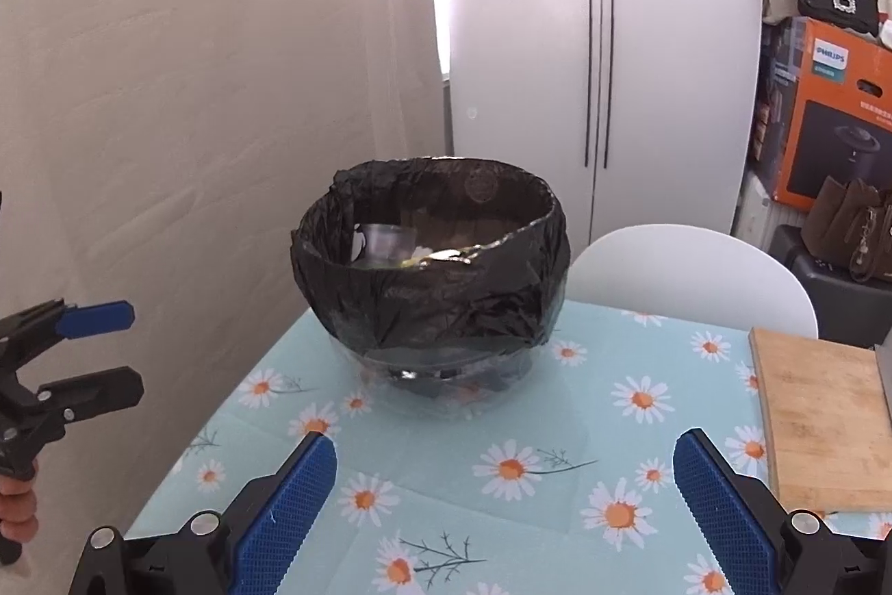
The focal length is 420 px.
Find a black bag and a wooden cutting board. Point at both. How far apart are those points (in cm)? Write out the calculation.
Black bag: pixel (487, 296), depth ≈ 28.6 cm
Wooden cutting board: pixel (836, 453), depth ≈ 31.4 cm
Gap in the image plane ≈ 38.9 cm
Depth gap = 31.4 - 28.6 = 2.8 cm
Straight-line distance = √(gap in the image plane² + depth gap²) = √(38.9² + 2.8²) = 39.0 cm
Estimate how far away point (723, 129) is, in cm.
109.4
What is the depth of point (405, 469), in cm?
36.3
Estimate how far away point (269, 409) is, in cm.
41.6
